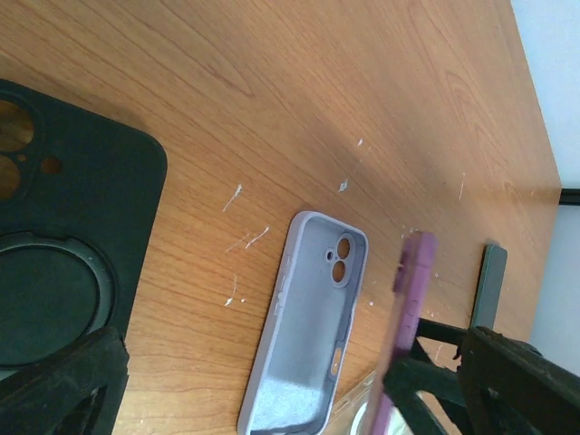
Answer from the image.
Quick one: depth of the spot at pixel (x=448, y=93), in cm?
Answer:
36.6 cm or so.
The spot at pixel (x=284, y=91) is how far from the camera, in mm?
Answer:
217 mm.
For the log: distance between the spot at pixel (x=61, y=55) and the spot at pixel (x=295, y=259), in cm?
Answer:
Estimated: 16.0 cm.
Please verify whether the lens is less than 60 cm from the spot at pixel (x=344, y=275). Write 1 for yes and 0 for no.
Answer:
1
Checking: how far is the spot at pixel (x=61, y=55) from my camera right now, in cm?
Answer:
Estimated at 13.8 cm.
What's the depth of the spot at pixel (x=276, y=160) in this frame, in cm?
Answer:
Somewhere near 21.8 cm.
